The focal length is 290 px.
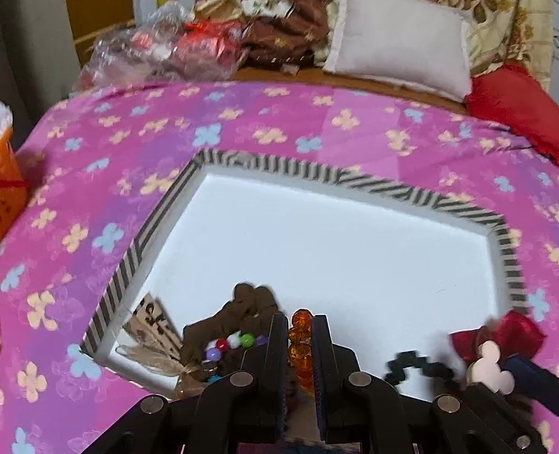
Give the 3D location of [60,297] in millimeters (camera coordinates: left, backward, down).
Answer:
(206, -208, 59)

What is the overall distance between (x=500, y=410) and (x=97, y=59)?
2.707 feet

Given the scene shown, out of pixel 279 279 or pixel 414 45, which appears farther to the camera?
pixel 414 45

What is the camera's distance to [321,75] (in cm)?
65.5

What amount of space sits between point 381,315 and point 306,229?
10.3cm

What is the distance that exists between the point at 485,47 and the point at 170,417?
1063mm

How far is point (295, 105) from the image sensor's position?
1.458ft

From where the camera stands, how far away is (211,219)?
274 mm

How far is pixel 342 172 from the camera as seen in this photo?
0.878 ft

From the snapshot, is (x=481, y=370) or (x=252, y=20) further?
(x=252, y=20)

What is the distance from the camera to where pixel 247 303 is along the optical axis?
0.195 meters

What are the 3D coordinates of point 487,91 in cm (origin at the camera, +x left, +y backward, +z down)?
(-52.6, -54.7, -37.0)

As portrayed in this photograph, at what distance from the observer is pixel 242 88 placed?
50.3cm

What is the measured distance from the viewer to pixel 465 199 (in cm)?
30.5

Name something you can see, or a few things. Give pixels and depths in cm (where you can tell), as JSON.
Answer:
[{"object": "white pillow", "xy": [399, 43], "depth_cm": 59.3}, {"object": "brown scrunchie", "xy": [249, 305], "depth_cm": 19.4}, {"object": "red cushion", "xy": [531, 118]}, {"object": "black bead strand", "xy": [413, 361]}, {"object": "pink mouse-head", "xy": [491, 362], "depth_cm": 12.0}]

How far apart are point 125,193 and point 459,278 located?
0.373 metres

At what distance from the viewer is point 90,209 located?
0.981 ft

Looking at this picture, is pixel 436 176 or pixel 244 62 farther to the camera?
pixel 244 62
